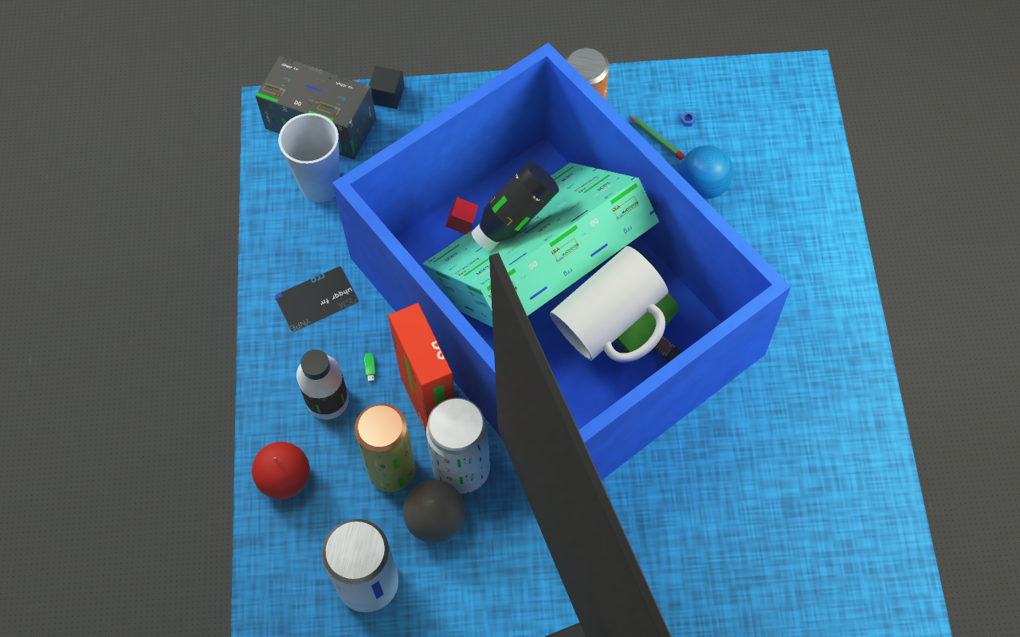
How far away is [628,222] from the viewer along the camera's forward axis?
1501 millimetres

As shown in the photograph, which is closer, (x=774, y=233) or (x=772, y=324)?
(x=772, y=324)

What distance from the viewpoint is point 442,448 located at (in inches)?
54.41

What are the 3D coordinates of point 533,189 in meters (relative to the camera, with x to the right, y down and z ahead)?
(0.025, -0.137, 1.455)

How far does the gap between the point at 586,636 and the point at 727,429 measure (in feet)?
1.097

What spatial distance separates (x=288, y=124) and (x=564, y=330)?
1.336ft

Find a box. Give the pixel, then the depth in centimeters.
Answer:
[420,361], 138.5 centimeters

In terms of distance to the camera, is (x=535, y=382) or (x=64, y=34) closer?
(x=535, y=382)

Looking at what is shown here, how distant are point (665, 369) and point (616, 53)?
54.56 inches

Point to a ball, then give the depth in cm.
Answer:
(708, 170), 160.6 cm

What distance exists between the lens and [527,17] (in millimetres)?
2681

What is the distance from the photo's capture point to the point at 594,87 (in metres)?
1.584

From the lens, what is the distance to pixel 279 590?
4.767 feet

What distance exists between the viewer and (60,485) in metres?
2.267

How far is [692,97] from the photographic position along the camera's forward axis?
1.725 meters

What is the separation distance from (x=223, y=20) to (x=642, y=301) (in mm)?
1529

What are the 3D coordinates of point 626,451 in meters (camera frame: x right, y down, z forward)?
(0.127, 0.145, 1.482)

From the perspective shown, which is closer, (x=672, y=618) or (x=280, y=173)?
(x=672, y=618)

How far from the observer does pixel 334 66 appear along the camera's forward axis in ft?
8.644
